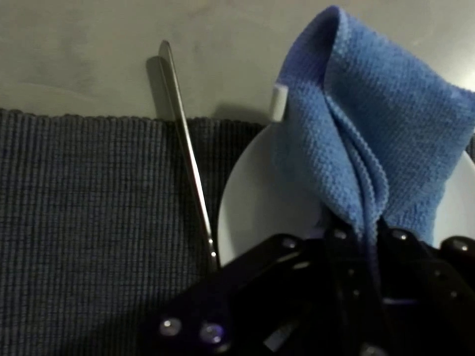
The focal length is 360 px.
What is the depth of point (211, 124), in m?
0.186
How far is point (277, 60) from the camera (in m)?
0.201
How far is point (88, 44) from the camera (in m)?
0.193
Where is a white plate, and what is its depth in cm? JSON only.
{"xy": [267, 208], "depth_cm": 17.8}
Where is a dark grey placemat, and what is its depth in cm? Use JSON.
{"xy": [87, 250], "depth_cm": 17.8}
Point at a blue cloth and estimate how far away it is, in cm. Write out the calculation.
Location: (373, 132)
Endpoints: (323, 203), (415, 57)
Span in pixels = sqrt((415 - 323)^2 + (203 - 57)^2) = 173 px
Real span ≈ 6.6 cm
Distance = focal length * real span / span in pixels = 360 * 6.6 / 173 = 13.7 cm
